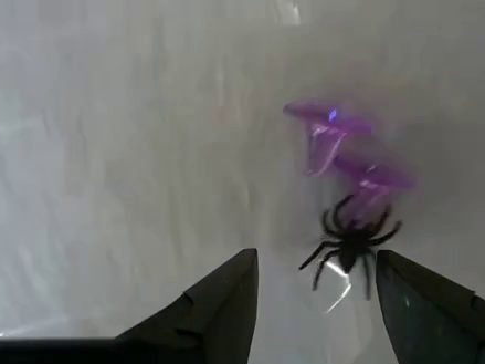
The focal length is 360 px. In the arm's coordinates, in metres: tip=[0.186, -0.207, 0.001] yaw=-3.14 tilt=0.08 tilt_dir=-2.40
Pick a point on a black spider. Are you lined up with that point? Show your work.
Black spider: at (357, 241)
Where the gripper would land: (315, 252)
Gap right in the image ~ 0.014 m
Gap up in the image ~ 0.003 m
Image right, in the arm's axes = (cos(yaw), sin(yaw)) = (cos(-3.14), sin(-3.14)) = (-1.000, -0.002)
Image up, in the arm's axes = (-sin(yaw), cos(yaw)) = (0.002, -1.000)
Move = gap right * image right + gap up * image up = 0.014 * (-1.000, -0.002) + 0.003 * (0.002, -1.000) = (-0.014, -0.003) m
Goal = tip + move = (0.186, -0.207) + (-0.014, -0.003) = (0.172, -0.210) m
Length of the move = sqrt((-0.014)**2 + (-0.003)**2) = 0.014 m
Lined up (within 0.02 m)? 0.014 < 0.02, so yes
